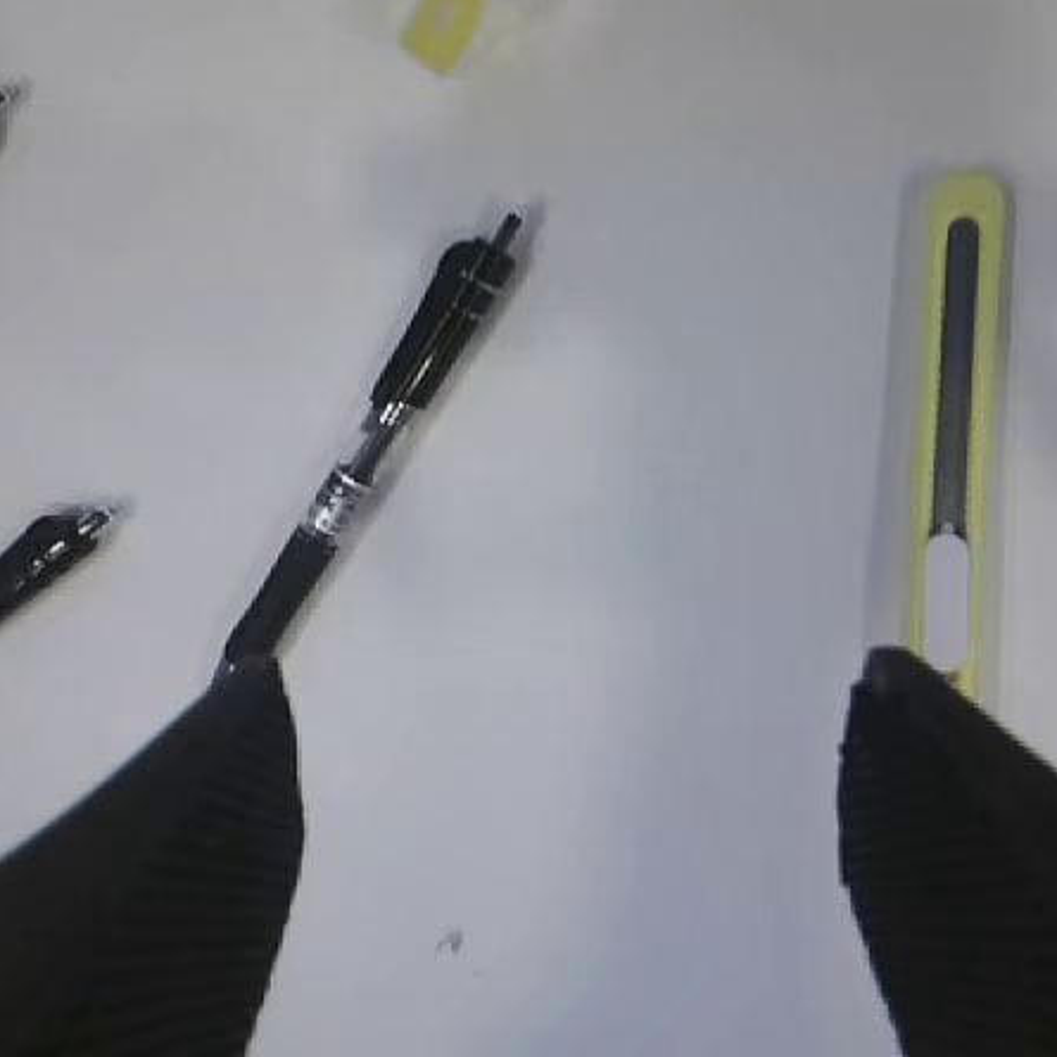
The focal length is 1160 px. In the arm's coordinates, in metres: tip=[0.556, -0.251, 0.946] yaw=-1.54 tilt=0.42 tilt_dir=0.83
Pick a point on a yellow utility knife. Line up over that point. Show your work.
Yellow utility knife: at (965, 203)
Going straight down, the gripper lands at: (748, 462)
Error right in the picture ~ 0.044 m
Error up in the picture ~ 0.058 m
Picture right, in the arm's axes = (cos(yaw), sin(yaw)) = (cos(-1.54), sin(-1.54)) = (0.031, -1.000)
Picture up, in the arm's axes = (-sin(yaw), cos(yaw)) = (1.000, 0.031)
Move = error right * picture right + error up * picture up = 0.044 * (0.031, -1.000) + 0.058 * (1.000, 0.031) = (0.059, -0.042) m
New position = tip + move = (0.556, -0.251) + (0.059, -0.042) = (0.615, -0.293) m
Length of the move = sqrt(0.059**2 + (-0.042)**2) = 0.072 m
Lined up already (within 0.02 m)? 0.072 >= 0.02, so no
